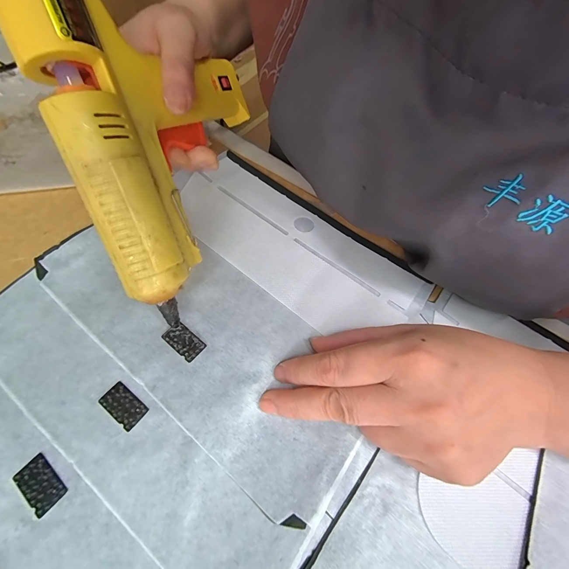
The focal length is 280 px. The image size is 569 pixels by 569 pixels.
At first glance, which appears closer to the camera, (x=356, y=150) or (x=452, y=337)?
(x=452, y=337)

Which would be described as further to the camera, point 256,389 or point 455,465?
point 256,389

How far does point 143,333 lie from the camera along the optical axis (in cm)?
19.8

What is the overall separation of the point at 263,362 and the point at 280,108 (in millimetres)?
194

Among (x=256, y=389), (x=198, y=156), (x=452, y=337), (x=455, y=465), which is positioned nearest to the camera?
(x=455, y=465)

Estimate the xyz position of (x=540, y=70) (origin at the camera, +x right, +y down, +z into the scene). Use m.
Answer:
(0.106, -0.088, 0.117)

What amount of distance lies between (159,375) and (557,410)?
22.4cm

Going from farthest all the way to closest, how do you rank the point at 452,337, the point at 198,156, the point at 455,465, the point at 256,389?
the point at 198,156 → the point at 256,389 → the point at 452,337 → the point at 455,465

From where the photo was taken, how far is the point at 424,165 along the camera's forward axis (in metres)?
0.173

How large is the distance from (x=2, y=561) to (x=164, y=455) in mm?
83

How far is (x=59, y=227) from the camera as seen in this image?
23.7cm

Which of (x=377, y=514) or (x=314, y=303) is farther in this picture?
(x=314, y=303)

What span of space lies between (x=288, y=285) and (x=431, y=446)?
0.134 metres

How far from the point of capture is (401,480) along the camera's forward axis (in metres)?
0.164

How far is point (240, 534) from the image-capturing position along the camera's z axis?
0.149 metres

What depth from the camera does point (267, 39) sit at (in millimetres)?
212

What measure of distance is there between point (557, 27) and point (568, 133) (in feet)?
0.148

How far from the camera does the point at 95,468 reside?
0.160 meters

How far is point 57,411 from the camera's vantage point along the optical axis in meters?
0.173

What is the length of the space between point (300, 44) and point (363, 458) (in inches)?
10.58

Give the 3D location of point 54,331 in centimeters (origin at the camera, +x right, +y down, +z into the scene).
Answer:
(-15.8, 3.3, 19.5)

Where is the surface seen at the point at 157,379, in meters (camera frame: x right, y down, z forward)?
(-0.082, 0.062, 0.184)

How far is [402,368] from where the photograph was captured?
0.140 m
